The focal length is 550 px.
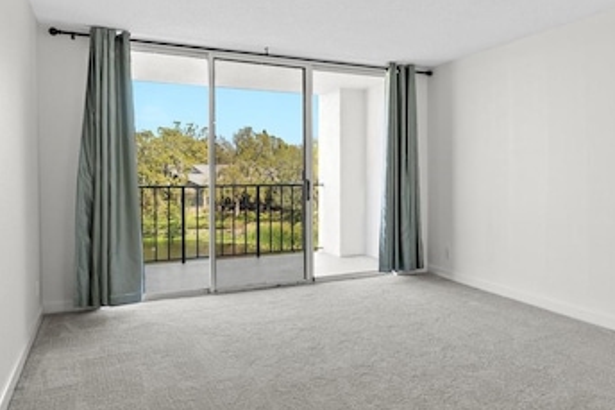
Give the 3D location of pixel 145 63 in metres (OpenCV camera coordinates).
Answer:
(-1.62, -1.46, 5.88)

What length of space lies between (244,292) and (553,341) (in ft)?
9.36

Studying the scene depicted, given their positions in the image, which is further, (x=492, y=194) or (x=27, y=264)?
(x=492, y=194)

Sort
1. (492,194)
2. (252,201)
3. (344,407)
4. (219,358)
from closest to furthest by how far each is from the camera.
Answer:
(344,407) → (219,358) → (492,194) → (252,201)

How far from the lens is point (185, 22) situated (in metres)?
4.33

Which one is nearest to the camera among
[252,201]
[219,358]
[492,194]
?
[219,358]

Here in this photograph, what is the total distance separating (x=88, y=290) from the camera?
4.77m

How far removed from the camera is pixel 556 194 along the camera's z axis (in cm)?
421

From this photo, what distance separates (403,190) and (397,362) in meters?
2.81

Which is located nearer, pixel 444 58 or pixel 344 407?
pixel 344 407

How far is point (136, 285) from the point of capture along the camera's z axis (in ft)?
16.1

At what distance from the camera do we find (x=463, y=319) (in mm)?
4135

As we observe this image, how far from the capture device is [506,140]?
4.77 m

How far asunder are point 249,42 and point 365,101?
2.92 m

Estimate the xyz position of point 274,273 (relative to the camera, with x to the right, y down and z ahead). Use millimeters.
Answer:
(-323, 720, 6063)

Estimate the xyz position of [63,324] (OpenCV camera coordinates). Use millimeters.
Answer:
(-1747, 865, 4414)

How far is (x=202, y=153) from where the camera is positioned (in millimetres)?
6430

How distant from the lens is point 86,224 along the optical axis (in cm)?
476

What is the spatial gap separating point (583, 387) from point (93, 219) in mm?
3832

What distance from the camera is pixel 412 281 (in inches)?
219

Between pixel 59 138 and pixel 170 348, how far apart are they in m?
2.10

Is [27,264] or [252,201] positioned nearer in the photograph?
[27,264]

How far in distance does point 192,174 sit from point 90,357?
3.37 metres
